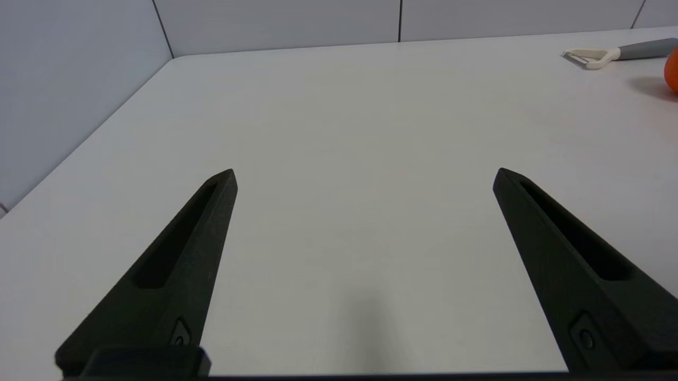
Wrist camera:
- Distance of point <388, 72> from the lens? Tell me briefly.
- The camera sees point <388, 72> at a depth of 49.4 centimetres.
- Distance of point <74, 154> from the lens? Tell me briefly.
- The camera sees point <74, 154> at a depth of 36.9 centimetres.
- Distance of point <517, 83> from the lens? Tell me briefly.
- The camera sees point <517, 83> at a depth of 44.6 centimetres.
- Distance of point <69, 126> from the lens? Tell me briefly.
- The camera sees point <69, 126> at a depth of 37.3 centimetres.
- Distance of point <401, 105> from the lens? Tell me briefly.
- The camera sees point <401, 105> at a depth of 41.2 centimetres.
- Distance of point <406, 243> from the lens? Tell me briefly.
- The camera sees point <406, 243> at a depth of 24.8 centimetres.
